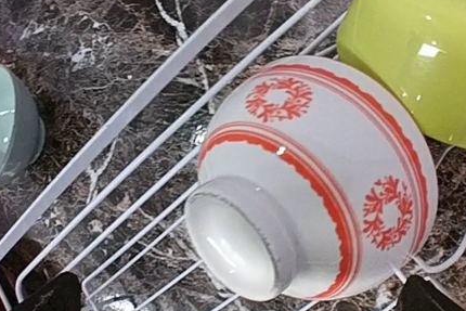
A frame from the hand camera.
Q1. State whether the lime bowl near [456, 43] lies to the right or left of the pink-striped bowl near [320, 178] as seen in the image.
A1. Right

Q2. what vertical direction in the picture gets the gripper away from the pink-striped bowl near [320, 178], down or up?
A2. Down

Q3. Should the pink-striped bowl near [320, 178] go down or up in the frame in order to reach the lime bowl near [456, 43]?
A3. Up

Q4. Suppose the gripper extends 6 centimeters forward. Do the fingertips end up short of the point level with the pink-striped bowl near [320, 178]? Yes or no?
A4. No

